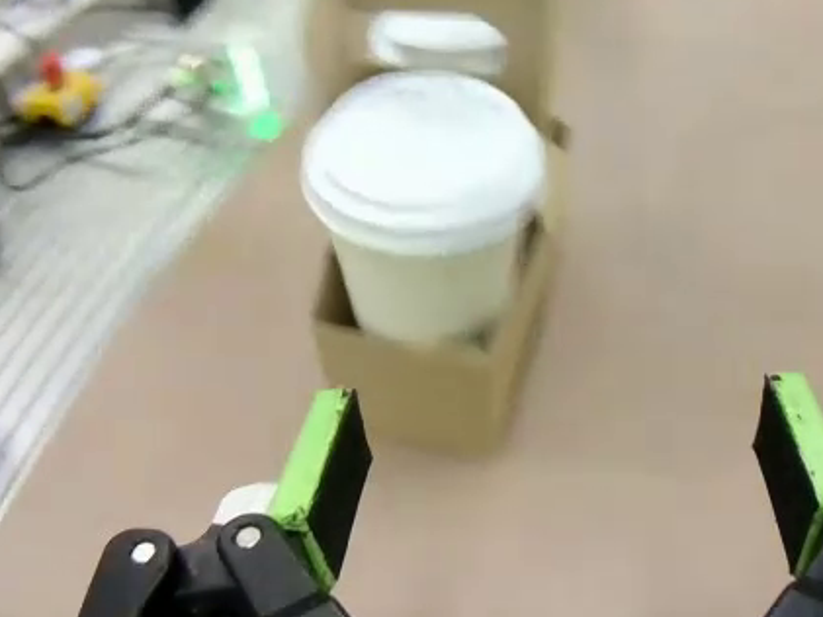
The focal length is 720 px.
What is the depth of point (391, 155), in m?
0.245
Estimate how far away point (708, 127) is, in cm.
56.5
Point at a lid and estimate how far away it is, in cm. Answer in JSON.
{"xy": [427, 161], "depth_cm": 24.4}
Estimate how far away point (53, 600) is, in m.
0.267
